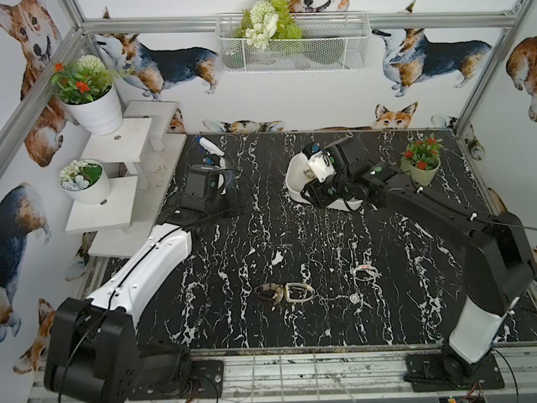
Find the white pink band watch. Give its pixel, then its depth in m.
(361, 272), 0.910 m
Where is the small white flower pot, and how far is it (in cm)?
(86, 181), 80.9 cm
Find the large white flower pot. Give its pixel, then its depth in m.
(88, 86), 0.821 m
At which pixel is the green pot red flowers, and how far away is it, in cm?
(420, 159), 100.9 cm
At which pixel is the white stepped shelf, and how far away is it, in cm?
(120, 225), 82.7 cm
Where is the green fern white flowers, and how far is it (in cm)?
(265, 21), 80.9 cm
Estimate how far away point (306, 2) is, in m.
0.929
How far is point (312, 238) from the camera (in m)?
0.983
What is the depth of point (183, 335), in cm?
81.8
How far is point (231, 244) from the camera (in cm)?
96.8
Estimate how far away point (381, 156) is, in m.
1.178
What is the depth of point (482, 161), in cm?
117.3
